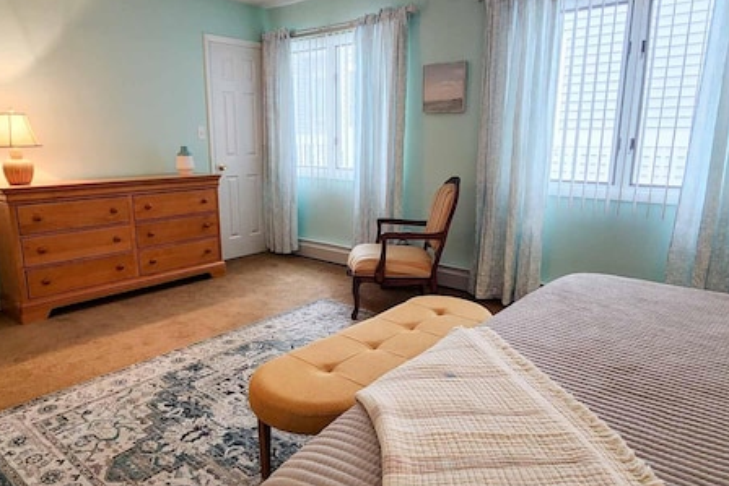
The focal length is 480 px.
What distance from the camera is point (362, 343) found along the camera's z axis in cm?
189

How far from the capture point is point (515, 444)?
87cm

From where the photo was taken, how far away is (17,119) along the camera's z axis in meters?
3.15

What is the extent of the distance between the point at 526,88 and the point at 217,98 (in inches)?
114

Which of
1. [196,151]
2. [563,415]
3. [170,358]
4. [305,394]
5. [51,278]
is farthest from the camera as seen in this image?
[196,151]

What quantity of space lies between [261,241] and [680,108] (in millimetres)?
3902

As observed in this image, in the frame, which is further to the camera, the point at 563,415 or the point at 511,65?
the point at 511,65

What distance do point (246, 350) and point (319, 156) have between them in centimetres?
251

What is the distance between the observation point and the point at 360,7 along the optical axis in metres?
4.20

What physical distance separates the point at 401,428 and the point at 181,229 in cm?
347

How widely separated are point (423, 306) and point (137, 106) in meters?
3.21

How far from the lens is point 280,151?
4.89 metres

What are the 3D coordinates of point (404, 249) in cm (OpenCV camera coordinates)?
(29, 5, 361)

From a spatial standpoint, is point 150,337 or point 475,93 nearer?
point 150,337

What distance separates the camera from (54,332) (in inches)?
118

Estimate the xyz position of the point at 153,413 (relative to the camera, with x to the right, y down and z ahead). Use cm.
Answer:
(-96, 78, 214)

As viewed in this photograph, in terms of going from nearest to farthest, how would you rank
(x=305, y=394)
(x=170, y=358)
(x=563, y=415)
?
1. (x=563, y=415)
2. (x=305, y=394)
3. (x=170, y=358)

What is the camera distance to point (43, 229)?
3133mm

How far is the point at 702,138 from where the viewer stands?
282cm

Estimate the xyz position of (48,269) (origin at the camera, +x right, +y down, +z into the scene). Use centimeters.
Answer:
(-218, 18, 319)

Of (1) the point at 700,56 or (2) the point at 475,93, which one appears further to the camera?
(2) the point at 475,93

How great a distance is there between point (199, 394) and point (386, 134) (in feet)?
8.71

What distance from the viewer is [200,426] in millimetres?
2053
